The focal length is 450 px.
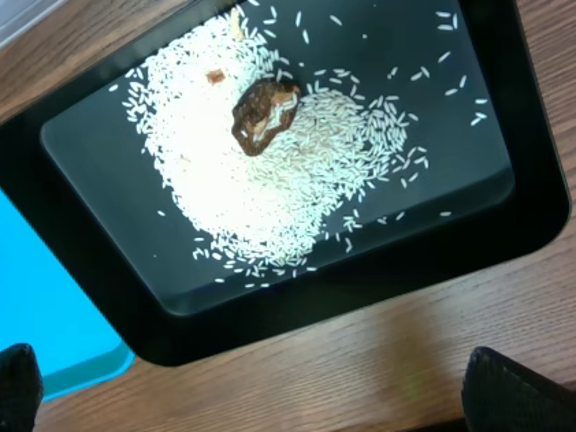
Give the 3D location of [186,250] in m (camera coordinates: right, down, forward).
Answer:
(-0.069, 0.024, 0.297)

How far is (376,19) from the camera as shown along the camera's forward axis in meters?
0.225

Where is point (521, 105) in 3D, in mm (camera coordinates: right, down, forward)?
(113, -54, 224)

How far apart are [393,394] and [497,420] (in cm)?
28.8

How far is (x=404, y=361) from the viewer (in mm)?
337

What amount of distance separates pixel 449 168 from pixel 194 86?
0.152 meters

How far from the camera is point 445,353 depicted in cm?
33.1

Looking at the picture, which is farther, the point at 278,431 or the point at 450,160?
the point at 278,431

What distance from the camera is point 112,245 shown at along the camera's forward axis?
0.297m

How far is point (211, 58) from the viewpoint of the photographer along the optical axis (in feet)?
0.774

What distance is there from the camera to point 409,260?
276 millimetres

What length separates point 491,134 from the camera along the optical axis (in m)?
0.251

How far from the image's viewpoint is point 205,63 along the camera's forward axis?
238mm

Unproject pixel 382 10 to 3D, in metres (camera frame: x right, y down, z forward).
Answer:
(0.047, -0.103, 0.223)

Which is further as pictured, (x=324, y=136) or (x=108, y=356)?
(x=108, y=356)

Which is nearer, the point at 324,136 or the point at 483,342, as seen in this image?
the point at 324,136

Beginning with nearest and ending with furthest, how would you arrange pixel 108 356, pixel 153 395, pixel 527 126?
pixel 527 126
pixel 108 356
pixel 153 395

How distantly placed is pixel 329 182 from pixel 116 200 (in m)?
0.137

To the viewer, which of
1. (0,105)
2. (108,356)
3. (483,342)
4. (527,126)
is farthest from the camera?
(108,356)

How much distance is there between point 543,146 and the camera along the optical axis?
223mm

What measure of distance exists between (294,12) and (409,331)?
225 mm

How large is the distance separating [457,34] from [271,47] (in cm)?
9.3

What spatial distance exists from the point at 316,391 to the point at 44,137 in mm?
274
